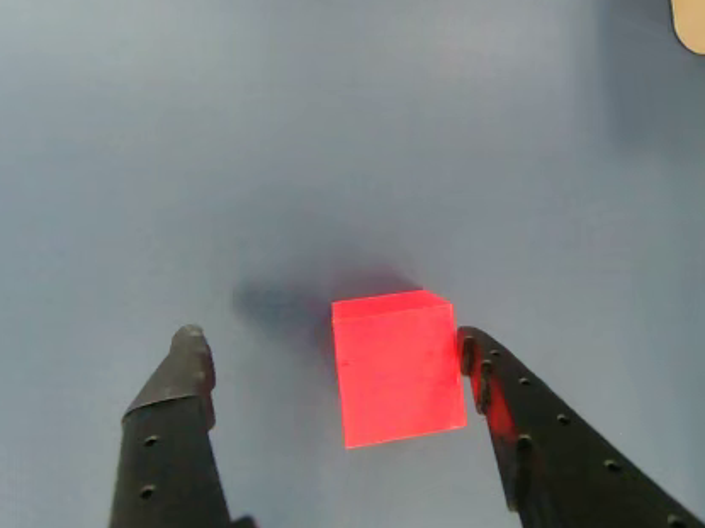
how far apart the surface at (78, 347) and the surface at (619, 382)
Use centimetres.
=> 20.8 cm.
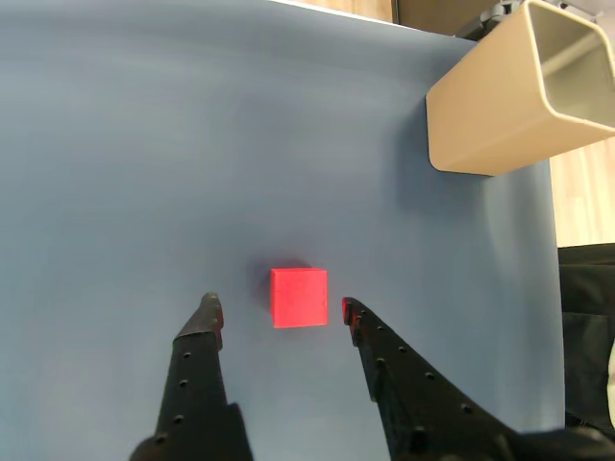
how far apart the surface at (69, 388) and the surface at (260, 215)
Use centimetres.
=> 17.0 cm.
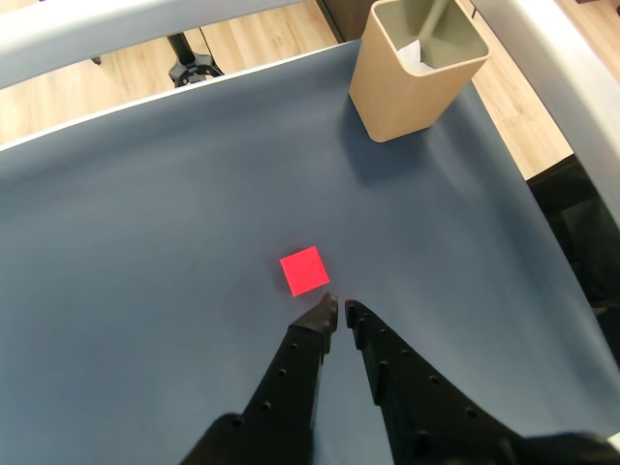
how far apart the surface at (333, 209) and the surface at (202, 177)
Use centimetres.
=> 12.4 cm.
